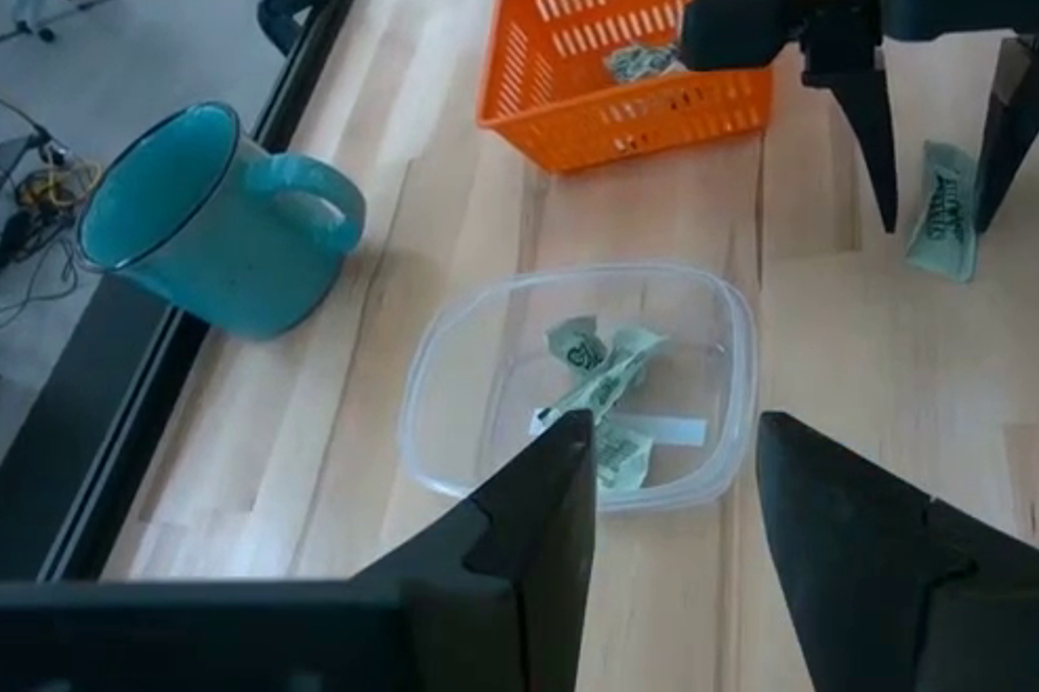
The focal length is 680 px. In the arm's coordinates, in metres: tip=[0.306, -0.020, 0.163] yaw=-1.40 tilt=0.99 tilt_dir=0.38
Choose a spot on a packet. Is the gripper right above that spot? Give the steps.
Packet: pixel (943, 205)
Where the gripper would land: (795, 630)
Offset right in the picture ≈ 0.088 m
Offset up in the picture ≈ 0.156 m
Picture right, in the arm's axes = (cos(yaw), sin(yaw)) = (cos(-1.40), sin(-1.40)) = (0.170, -0.985)
Picture up, in the arm's axes = (-sin(yaw), cos(yaw)) = (0.985, 0.170)
Move = offset right * picture right + offset up * picture up = 0.088 * (0.170, -0.985) + 0.156 * (0.985, 0.170) = (0.169, -0.060) m
Target = tip + move = (0.306, -0.020) + (0.169, -0.060) = (0.475, -0.080) m
Length of the move = sqrt(0.169^2 + (-0.060)^2) = 0.179 m
Lined up (within 0.02 m)? 0.179 >= 0.02, so no
